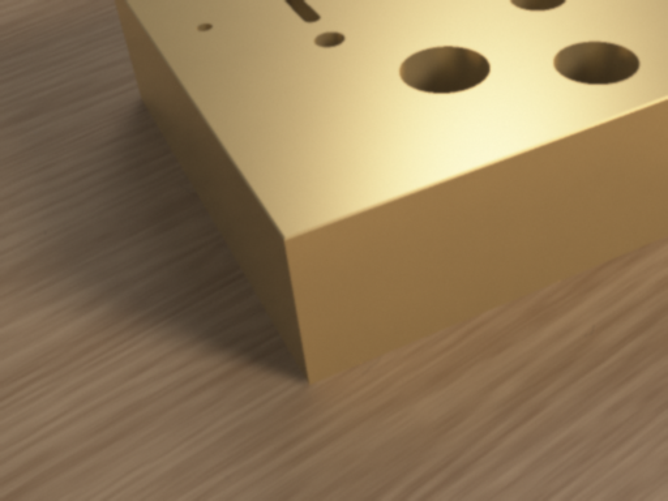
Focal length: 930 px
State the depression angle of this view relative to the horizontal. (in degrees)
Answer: 41
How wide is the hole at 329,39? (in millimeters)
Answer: 10
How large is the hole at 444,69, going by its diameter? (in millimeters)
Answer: 27
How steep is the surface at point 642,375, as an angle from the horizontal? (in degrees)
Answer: 0
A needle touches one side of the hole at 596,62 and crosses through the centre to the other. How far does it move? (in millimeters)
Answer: 24
